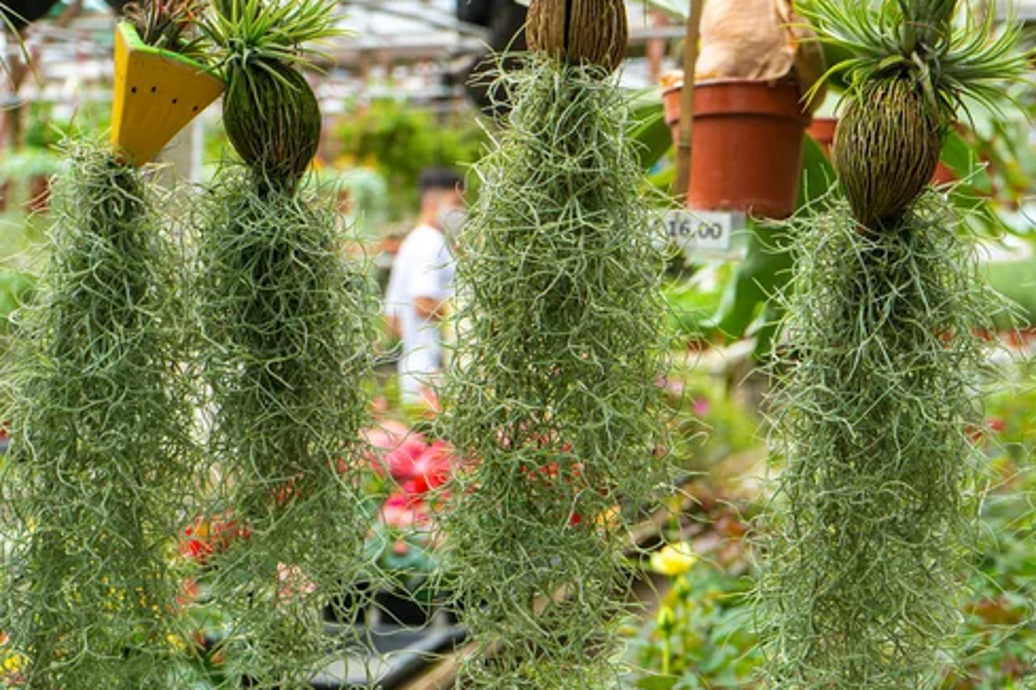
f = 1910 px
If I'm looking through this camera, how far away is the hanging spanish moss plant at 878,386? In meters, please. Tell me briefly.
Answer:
Roughly 1.25 m.
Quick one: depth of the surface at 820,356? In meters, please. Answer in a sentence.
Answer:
It's 1.26 m away.
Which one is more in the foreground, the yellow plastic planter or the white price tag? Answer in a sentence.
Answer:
The yellow plastic planter sits closer.
